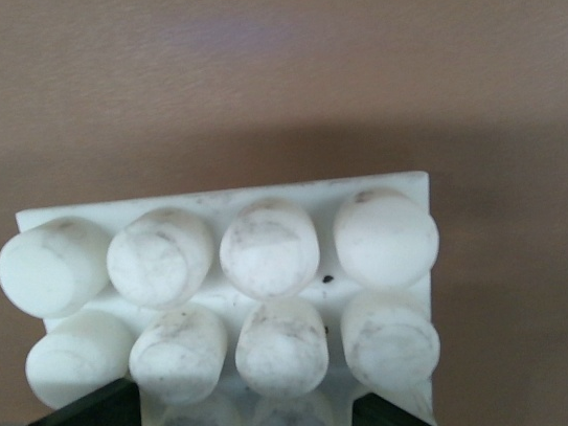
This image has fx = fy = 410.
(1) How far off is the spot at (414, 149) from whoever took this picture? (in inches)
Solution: about 5.7 in
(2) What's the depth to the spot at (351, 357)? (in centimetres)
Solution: about 11.4 cm
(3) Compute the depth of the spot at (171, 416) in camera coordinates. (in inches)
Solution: about 4.9 in
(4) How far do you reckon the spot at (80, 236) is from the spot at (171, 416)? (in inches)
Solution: about 2.4 in
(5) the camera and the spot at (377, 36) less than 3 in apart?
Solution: no
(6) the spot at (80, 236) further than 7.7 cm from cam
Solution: yes
